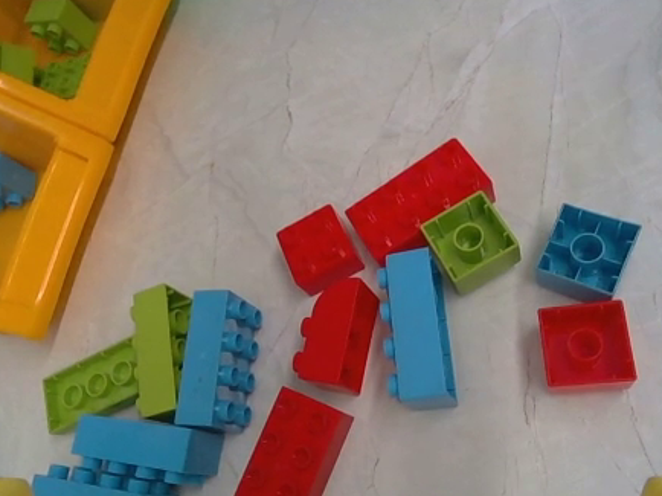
In this shot, the vertical image direction of the blue brick at x=220, y=350 with respect to the lime green brick at x=473, y=244 is down.
For it to be horizontally centred in the picture, the blue brick at x=220, y=350 would have to travel to the right.
Sliding the blue brick at x=220, y=350 over to the blue lego at x=589, y=248 would move it in the image in this vertical direction: up.
